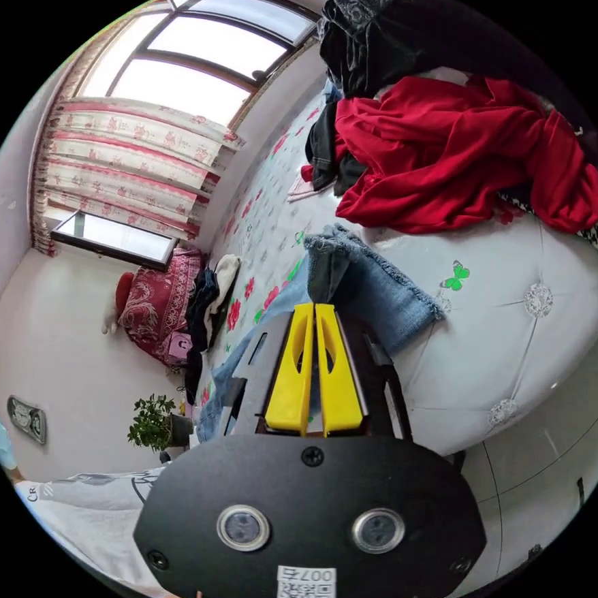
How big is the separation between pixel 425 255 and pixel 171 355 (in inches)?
65.06

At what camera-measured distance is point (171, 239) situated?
198.6 centimetres

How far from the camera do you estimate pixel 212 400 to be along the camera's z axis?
2.209 ft

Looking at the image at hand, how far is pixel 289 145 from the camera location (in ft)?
3.214

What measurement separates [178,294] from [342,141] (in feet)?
5.727

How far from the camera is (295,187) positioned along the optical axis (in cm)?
64.0

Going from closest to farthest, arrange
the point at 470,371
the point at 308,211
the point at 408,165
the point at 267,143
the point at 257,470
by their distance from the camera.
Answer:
the point at 257,470 < the point at 470,371 < the point at 408,165 < the point at 308,211 < the point at 267,143

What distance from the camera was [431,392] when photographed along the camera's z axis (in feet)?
0.574

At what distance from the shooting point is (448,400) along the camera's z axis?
157mm

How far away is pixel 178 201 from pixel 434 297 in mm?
2231

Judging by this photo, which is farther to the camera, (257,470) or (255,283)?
(255,283)

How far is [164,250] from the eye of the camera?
1825mm

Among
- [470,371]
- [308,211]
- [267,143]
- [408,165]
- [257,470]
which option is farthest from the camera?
[267,143]

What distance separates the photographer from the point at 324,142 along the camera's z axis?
1.368ft

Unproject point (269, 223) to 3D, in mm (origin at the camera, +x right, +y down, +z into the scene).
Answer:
(-125, -319, 767)

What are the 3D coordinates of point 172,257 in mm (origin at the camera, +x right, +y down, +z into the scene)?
(-1387, -464, 1820)

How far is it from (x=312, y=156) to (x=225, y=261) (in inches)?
27.69

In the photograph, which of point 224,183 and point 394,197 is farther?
point 224,183

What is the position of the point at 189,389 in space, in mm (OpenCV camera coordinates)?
(-813, 649, 1174)

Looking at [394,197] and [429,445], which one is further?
[394,197]

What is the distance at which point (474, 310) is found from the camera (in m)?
0.163

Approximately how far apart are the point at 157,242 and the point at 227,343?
6.260 feet

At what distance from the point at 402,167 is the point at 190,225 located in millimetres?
2153
